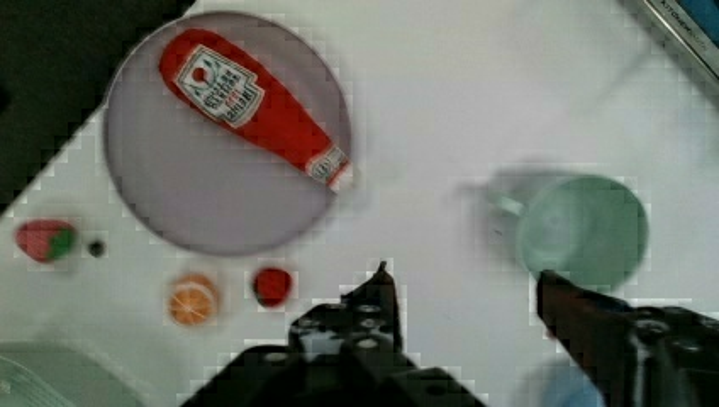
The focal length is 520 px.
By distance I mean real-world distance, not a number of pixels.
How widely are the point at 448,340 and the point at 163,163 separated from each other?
34.0cm

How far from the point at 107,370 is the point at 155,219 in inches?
6.32

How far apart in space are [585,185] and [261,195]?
0.33 metres

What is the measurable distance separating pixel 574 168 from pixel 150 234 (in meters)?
0.44

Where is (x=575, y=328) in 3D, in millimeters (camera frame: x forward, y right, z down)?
(155, 61, 38)

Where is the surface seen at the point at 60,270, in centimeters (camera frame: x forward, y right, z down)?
(53.0, -31.0, 7.3)

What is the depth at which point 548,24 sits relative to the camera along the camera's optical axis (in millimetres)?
546

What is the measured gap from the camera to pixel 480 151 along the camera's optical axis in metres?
0.55

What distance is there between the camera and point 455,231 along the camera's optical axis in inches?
21.45

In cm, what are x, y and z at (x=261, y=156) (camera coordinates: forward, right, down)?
(54.6, -11.0, -4.3)

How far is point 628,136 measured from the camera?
0.54m

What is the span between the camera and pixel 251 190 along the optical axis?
54.6 cm

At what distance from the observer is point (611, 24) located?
546 mm

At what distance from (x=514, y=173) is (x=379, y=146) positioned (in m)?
0.14

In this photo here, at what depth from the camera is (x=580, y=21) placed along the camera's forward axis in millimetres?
546

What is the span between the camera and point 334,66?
21.42 inches

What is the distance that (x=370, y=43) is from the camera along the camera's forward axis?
546 mm

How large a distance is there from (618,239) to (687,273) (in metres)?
0.09
